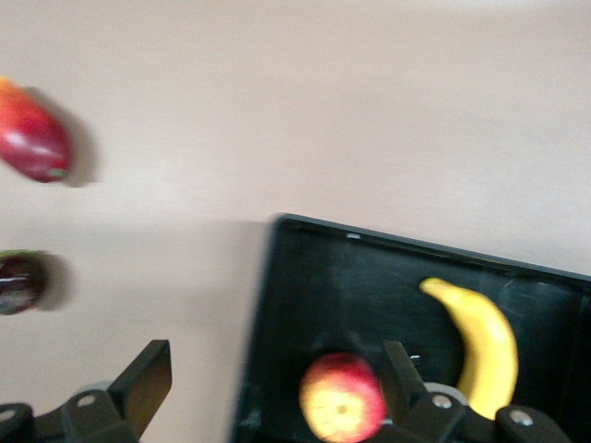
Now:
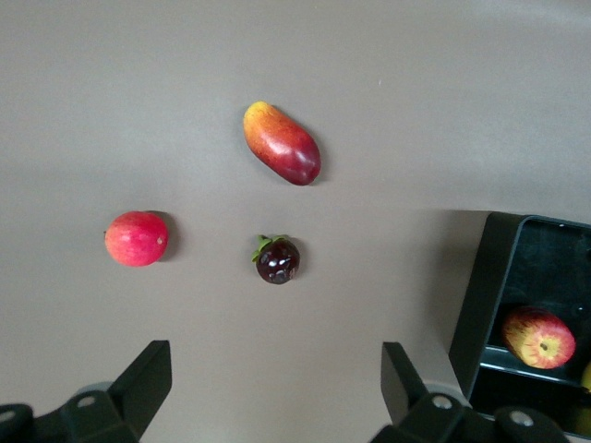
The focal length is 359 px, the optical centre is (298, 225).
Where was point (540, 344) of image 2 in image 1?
[337, 406]
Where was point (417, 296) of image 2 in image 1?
[207, 338]
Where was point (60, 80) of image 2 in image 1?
out of view
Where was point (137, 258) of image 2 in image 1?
out of view
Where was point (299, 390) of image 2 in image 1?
out of view
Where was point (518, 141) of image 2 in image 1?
[323, 137]
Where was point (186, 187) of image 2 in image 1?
out of view
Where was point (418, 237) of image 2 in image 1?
[206, 257]
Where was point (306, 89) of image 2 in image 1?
[68, 68]
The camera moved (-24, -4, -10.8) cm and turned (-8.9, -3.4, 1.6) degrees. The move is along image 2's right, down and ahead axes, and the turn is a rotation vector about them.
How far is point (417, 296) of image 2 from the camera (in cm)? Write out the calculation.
In image 1: (207, 338)
Lens distortion: small
Without the rotation = (207, 338) rotated by (8.9, 3.4, -1.6) degrees = (234, 280)
Disparity in x = 234 - 417 = -183 px
Pixels from centre = 234 - 298 = -64 px
Depth = (focal length * move right - pixels from centre * move ahead) / disparity = (359 * (-24) - (-64) * (-10.8)) / (-183) = (-8616 - 691.2) / (-183) = -9307.2 / (-183) = 50.9 cm
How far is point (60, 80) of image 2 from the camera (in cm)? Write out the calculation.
In image 1: out of view, so can't triangulate
Depth by eye ≈ 50.5 cm
